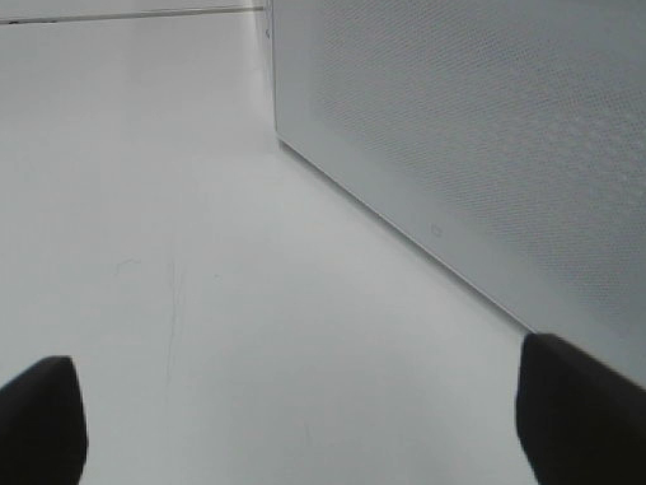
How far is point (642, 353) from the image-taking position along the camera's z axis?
0.353 meters

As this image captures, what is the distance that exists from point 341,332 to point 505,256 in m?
0.118

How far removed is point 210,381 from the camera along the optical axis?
0.400 m

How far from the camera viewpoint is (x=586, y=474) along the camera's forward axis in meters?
0.100

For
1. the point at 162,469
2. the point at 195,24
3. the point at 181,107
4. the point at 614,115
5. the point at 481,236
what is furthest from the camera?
the point at 195,24

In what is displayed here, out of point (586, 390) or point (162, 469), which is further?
point (162, 469)

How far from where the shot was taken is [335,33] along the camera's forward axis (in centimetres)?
41.2

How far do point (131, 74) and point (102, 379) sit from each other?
1.111 ft

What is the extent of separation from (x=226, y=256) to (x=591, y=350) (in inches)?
9.95

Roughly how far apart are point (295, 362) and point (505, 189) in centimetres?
17.0

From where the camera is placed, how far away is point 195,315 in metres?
0.433

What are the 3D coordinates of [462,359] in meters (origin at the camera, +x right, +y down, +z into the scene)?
(0.091, 0.077, 0.416)

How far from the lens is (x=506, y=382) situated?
0.407m

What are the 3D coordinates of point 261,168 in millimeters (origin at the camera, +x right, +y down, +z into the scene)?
(-53, -63, 532)

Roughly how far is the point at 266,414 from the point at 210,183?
211 mm

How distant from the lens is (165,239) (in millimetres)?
477

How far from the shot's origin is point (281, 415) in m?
0.386

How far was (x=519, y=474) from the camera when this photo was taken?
0.368 metres

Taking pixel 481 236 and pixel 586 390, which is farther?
pixel 481 236

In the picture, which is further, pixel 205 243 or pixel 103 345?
pixel 205 243

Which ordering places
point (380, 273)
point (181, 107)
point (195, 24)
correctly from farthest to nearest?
point (195, 24)
point (181, 107)
point (380, 273)

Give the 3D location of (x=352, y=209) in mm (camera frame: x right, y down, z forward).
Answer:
(24, -27, 503)

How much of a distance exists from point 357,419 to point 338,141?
0.205 m
